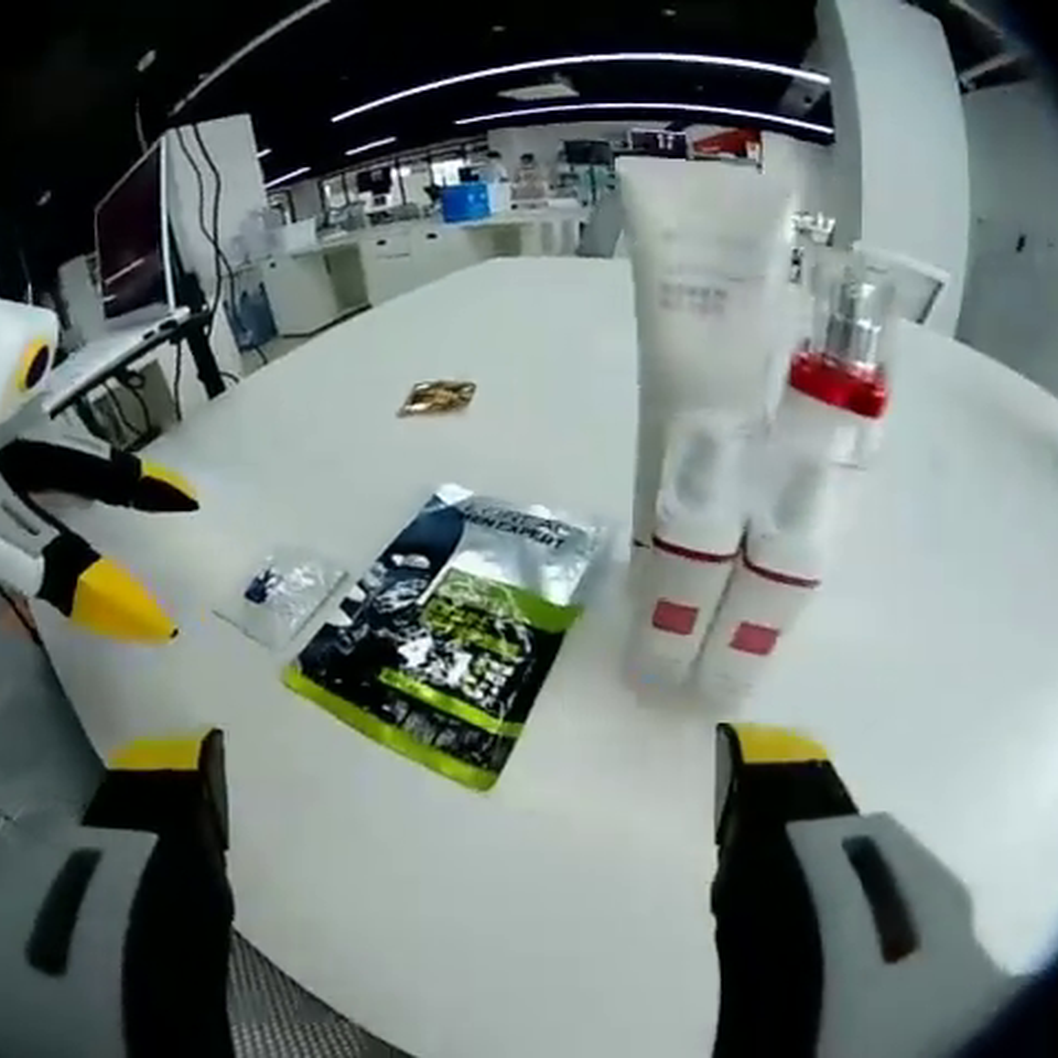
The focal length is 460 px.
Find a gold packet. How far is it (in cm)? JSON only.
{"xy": [433, 397], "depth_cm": 41.5}
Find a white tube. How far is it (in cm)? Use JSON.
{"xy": [706, 221], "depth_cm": 10.6}
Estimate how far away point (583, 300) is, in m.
0.617
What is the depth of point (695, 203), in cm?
10.4
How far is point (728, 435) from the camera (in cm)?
10.2
